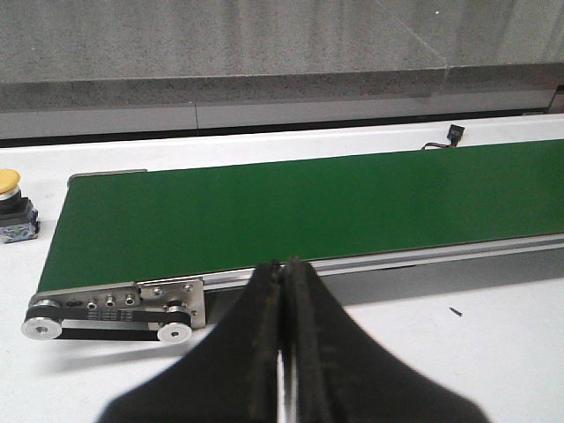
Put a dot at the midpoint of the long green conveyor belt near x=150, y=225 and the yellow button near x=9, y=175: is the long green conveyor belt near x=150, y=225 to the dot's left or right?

Right.

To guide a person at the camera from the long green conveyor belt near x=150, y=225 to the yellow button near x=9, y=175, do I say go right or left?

Left.

